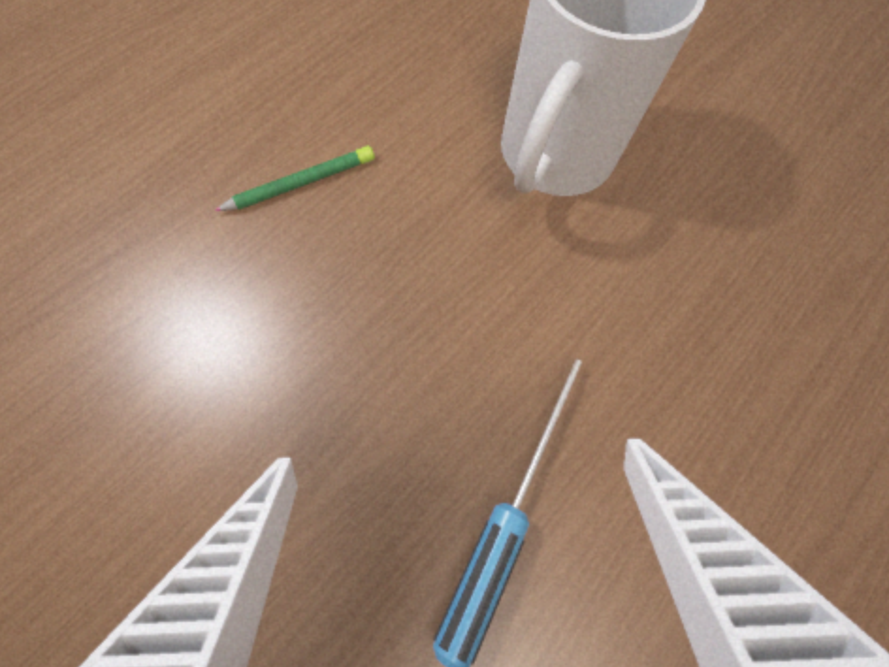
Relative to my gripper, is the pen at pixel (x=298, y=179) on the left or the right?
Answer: The answer is left.
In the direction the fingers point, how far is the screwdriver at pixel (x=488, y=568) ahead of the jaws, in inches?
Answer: 2.0 inches from the fingertips.
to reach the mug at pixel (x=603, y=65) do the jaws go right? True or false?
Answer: True
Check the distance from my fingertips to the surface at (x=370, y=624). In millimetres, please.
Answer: Roughly 145 millimetres.
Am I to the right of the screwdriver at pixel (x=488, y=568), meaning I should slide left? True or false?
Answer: False
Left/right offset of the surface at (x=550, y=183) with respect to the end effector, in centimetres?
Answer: Estimate: 5.9 centimetres right.
